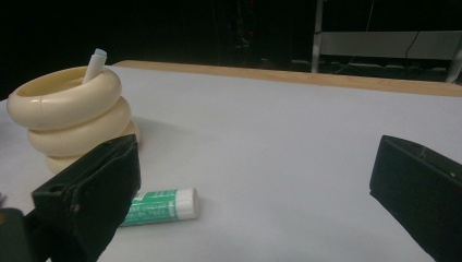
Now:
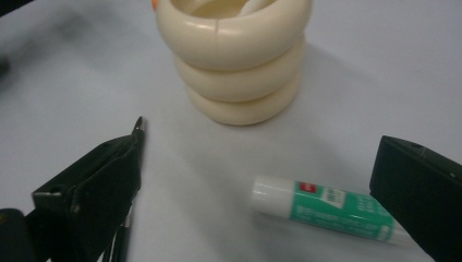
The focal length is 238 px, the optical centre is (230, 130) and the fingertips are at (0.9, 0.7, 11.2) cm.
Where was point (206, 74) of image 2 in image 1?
[46, 135]
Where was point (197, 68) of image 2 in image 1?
[39, 132]
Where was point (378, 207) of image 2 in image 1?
[167, 192]
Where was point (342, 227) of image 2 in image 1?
[145, 214]
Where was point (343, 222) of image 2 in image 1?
[143, 209]
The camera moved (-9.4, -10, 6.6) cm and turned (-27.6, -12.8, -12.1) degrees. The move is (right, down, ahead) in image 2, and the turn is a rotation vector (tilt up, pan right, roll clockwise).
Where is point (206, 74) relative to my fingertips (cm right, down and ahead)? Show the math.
Same point in image 1: (46, 135)
Lens distortion: small
Without the rotation = (46, 135) rotated by (27.6, 12.8, 12.1) degrees = (116, -15)
Disparity in x = 116 - 206 = -90 px
Pixels from centre = 116 - 230 = -114 px
Depth = (focal length * move right - pixels from centre * move ahead) / disparity = (238 * (-9.4) - (-114) * 6.6) / (-90) = (-2237.2 - (-752.4)) / (-90) = -1484.8 / (-90) = 16.5 cm
Right of the camera = (x - centre x) * depth / focal length = (206 - 230) * 16.5 / 238 = -1.7 cm
Down from the camera = (y - centre y) * depth / focal length = (74 - 130) * 16.5 / 238 = -3.9 cm
Offset = (right, down, depth) - fingertips = (-1.7, -3.9, 16.5) - (0.9, 0.7, 11.2) = (-2.6, -4.6, 5.3) cm
Between the fingers? no
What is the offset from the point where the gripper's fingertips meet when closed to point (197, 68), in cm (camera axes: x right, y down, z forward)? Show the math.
Same point in image 1: (39, 132)
Lens distortion: small
Without the rotation = (39, 132) rotated by (27.6, 12.8, 12.1) degrees = (109, -20)
Disparity in x = 109 - 197 = -88 px
Pixels from centre = 109 - 230 = -121 px
Depth = (focal length * move right - pixels from centre * move ahead) / disparity = (238 * (-9.4) - (-121) * 6.6) / (-88) = (-2237.2 - (-798.6)) / (-88) = -1438.6 / (-88) = 16.3 cm
Right of the camera = (x - centre x) * depth / focal length = (197 - 230) * 16.3 / 238 = -2.3 cm
Down from the camera = (y - centre y) * depth / focal length = (68 - 130) * 16.3 / 238 = -4.2 cm
Offset = (right, down, depth) - fingertips = (-2.3, -4.2, 16.3) - (0.9, 0.7, 11.2) = (-3.2, -4.9, 5.1) cm
Between the fingers? no
